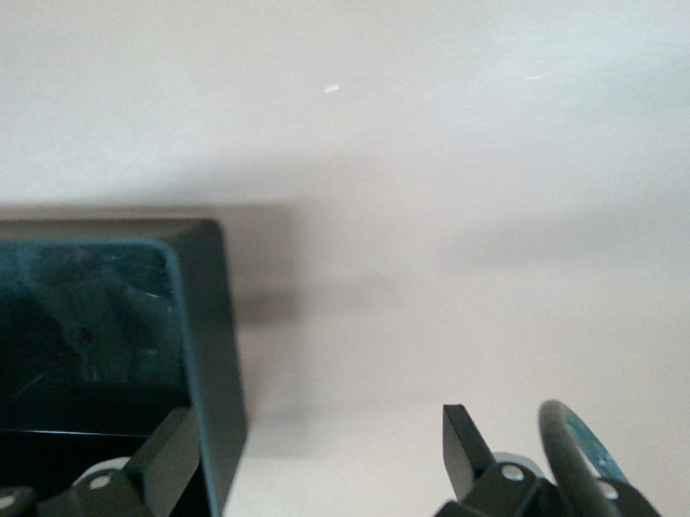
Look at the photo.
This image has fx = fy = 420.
More than 0.2 meters between the camera and the spot at pixel (546,352)? True or false?

true

Next: the spot at pixel (82,406) or the spot at pixel (587,221), which is closer to the camera?

the spot at pixel (587,221)

How far into the scene is the spot at pixel (194,25), counting from the camera (m)?

0.31 meters

How far into the scene is the spot at pixel (65,262), counting from the camera (m)?

0.35 meters

Camera-to-spot at pixel (428,260) range (m)?

0.34 meters

So how far away from us is the spot at pixel (645,332) in this picture (m)?

0.34 meters

